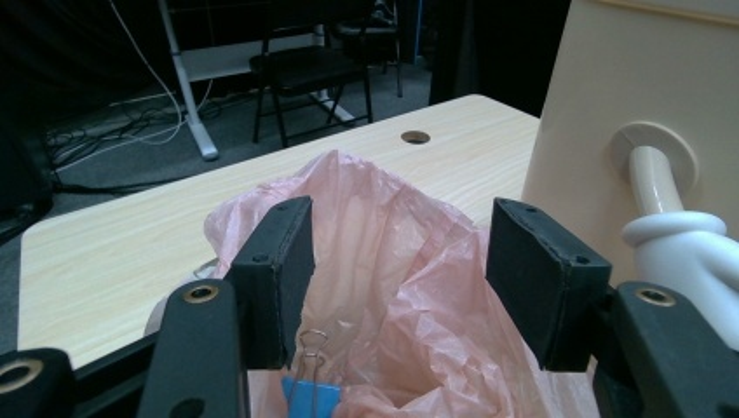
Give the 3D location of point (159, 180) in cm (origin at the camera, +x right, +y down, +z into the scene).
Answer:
(-91.8, -12.7, 164.8)

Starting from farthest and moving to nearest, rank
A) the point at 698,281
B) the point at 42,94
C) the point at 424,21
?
1. the point at 424,21
2. the point at 42,94
3. the point at 698,281

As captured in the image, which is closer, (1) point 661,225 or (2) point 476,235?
(1) point 661,225

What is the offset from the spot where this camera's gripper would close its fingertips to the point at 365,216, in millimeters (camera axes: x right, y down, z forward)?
(-13, -2, 159)

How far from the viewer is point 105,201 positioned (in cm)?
152.0

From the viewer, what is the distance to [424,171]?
1.854 ft

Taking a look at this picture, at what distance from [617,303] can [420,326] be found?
15.5 centimetres

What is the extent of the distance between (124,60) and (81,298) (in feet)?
6.52

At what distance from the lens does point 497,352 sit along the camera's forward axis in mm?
208

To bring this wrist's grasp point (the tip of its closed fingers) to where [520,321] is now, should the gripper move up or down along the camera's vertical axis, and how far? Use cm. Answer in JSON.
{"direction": "down", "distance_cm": 2.0}

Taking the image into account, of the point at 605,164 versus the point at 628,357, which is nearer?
the point at 628,357

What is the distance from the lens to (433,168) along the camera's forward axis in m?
0.57

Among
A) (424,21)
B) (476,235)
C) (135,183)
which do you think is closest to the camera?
(476,235)

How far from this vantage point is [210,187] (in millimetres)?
522

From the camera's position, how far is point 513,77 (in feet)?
5.15

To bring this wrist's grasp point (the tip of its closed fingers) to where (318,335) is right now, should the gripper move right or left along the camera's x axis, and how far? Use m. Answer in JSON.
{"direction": "left", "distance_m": 0.051}

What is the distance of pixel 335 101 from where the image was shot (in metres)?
2.09

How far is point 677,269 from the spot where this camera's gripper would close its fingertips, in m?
0.09

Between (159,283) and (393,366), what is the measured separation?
269 mm

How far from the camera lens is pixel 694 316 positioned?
63 millimetres

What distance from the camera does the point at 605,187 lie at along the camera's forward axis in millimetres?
182

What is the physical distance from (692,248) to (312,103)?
2.23 m

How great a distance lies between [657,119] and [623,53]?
0.101 feet

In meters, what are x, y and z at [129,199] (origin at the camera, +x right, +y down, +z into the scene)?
(-0.317, -0.013, 0.498)

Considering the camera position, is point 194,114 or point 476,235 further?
point 194,114

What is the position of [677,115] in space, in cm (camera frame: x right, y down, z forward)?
(11.9, -3.6, 14.5)

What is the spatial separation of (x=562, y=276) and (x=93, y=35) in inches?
91.08
